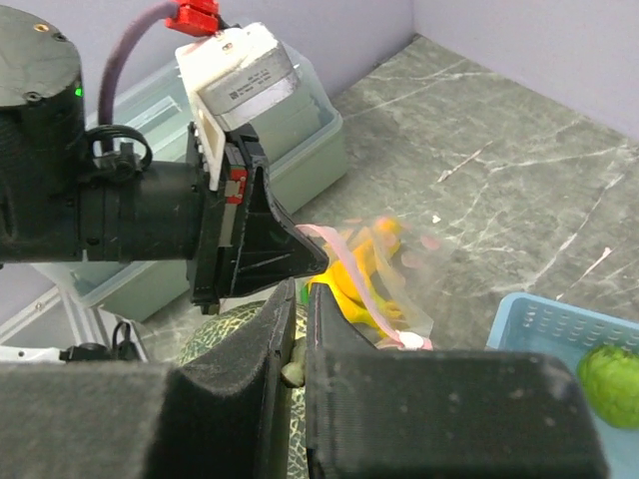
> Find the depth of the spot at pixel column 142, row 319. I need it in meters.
I'd estimate 0.637 meters.
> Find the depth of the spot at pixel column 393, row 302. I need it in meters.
I'd estimate 0.525 meters.
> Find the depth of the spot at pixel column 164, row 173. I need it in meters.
I'd estimate 0.230 meters.
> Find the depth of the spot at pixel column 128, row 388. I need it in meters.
I'd estimate 0.033 meters.
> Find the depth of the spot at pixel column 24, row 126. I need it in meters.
I'd estimate 0.154 meters.
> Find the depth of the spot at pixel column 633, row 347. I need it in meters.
I'd estimate 0.408 meters.
